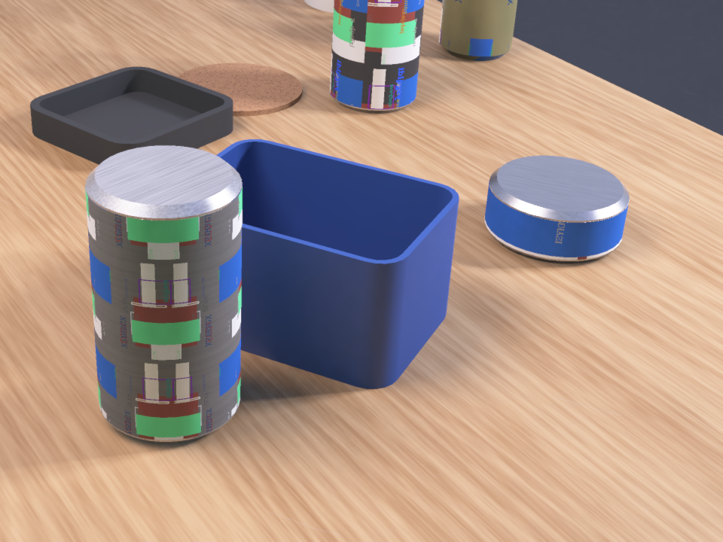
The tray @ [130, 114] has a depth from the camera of 0.858 meters.
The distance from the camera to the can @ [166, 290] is 0.500 meters.
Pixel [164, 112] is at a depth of 0.864 meters.
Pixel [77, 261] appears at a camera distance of 0.681 meters.
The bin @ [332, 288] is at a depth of 0.571 meters.
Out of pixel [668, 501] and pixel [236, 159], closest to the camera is pixel [668, 501].
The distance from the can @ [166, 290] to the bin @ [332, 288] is 0.098 meters.
